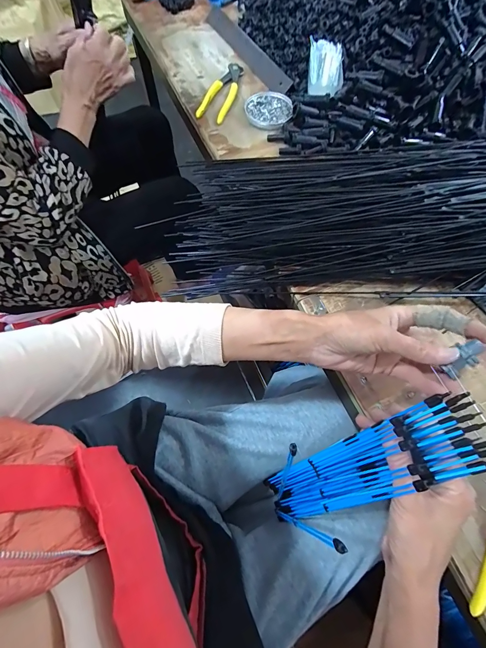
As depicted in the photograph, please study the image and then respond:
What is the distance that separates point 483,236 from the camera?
0.41 m

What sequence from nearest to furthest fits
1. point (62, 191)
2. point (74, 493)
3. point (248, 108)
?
point (74, 493), point (62, 191), point (248, 108)

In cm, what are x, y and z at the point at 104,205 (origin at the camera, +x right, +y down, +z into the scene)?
(-29.4, -25.2, 66.0)

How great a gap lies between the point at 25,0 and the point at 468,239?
188.0cm

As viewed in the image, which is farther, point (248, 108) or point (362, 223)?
point (248, 108)

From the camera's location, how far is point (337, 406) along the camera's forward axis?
42.8cm

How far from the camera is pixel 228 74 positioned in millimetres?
612

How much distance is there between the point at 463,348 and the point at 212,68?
28.23 inches

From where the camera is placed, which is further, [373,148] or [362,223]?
[373,148]

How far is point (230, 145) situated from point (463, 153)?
1.239 ft

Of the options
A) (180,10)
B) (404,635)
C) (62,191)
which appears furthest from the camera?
(180,10)

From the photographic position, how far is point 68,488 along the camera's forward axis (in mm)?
215

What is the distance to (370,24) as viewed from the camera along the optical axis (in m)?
0.58

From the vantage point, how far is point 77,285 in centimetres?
65.0

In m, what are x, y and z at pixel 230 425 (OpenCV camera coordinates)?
(-0.018, 0.146, 0.446)

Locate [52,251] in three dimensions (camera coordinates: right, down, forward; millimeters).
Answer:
(-359, -137, 586)

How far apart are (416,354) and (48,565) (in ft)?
0.99

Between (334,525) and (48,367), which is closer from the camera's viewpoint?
(48,367)

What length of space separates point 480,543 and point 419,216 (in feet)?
1.28

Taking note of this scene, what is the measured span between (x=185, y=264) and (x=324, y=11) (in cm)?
63.0

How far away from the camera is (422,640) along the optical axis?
9.34 inches

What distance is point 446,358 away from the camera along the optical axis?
267 mm

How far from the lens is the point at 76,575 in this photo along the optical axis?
0.20 metres
